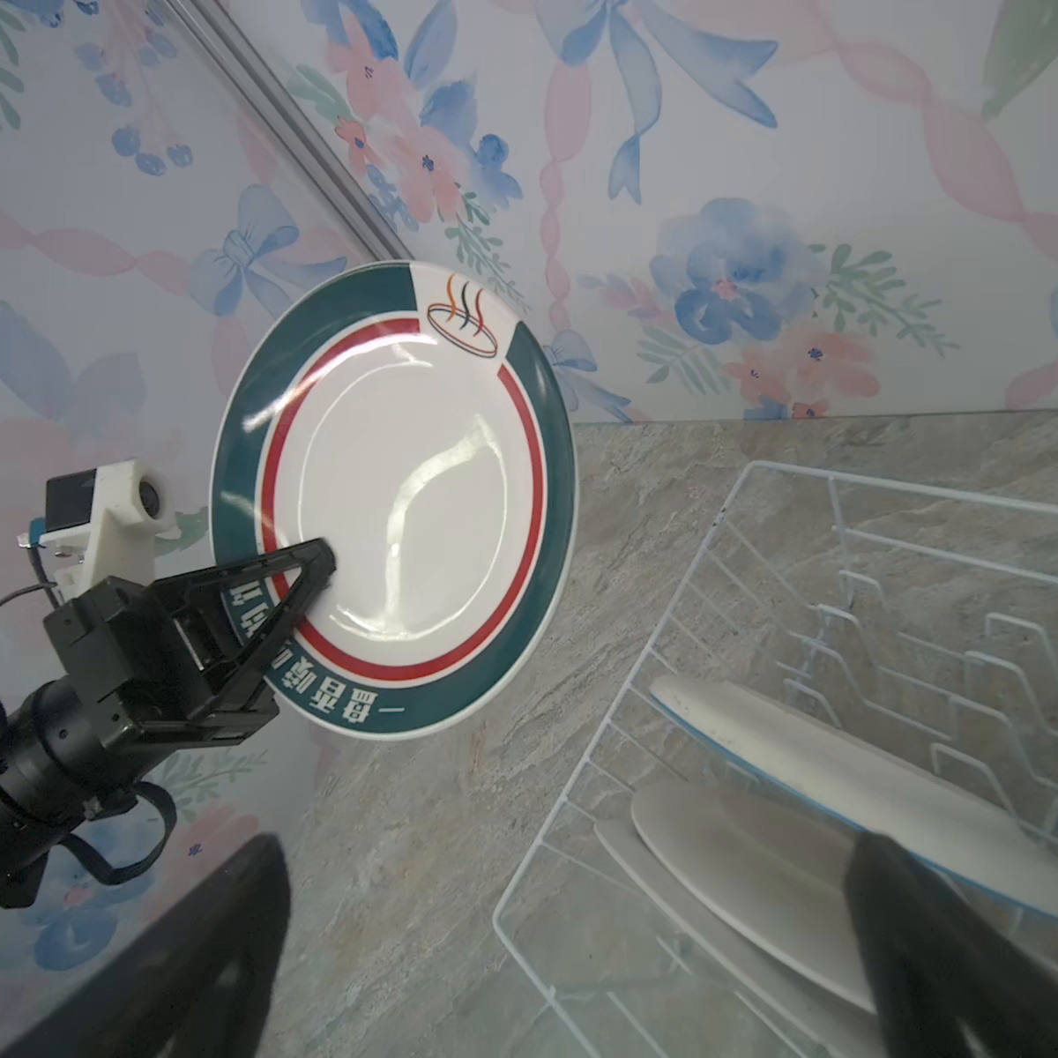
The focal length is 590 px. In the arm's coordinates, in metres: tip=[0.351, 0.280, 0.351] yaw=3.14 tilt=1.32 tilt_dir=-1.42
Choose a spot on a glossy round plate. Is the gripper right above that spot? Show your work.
Glossy round plate: at (393, 435)
Where the gripper would land: (848, 1041)
Offset right in the image: about -0.109 m
Offset up in the image: about 0.215 m
Image right, in the arm's axes = (cos(yaw), sin(yaw)) = (cos(3.14), sin(3.14)) = (-1.000, 0.002)
Image up, in the arm's axes = (-sin(yaw), cos(yaw)) = (-0.002, -1.000)
Move = offset right * image right + offset up * image up = -0.109 * (-1.000, 0.002) + 0.215 * (-0.002, -1.000) = (0.109, -0.215) m
New position = tip + move = (0.351, 0.280) + (0.109, -0.215) = (0.460, 0.065) m
Distance to move = sqrt(0.109^2 + (-0.215)^2) = 0.241 m
Lined up (within 0.02 m)? 0.241 >= 0.02, so no
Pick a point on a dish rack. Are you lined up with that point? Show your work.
Dish rack: at (910, 607)
Where the gripper would land: (848, 1041)
Offset right in the image: about 0.094 m
Offset up in the image: about 0.236 m
Image right, in the arm's axes = (cos(yaw), sin(yaw)) = (cos(3.14), sin(3.14)) = (-1.000, 0.002)
Image up, in the arm's axes = (-sin(yaw), cos(yaw)) = (-0.002, -1.000)
Move = offset right * image right + offset up * image up = 0.094 * (-1.000, 0.002) + 0.236 * (-0.002, -1.000) = (-0.094, -0.236) m
New position = tip + move = (0.351, 0.280) + (-0.094, -0.236) = (0.257, 0.044) m
Distance to move = sqrt((-0.094)^2 + (-0.236)^2) = 0.254 m
Lined up (within 0.02 m)? 0.254 >= 0.02, so no
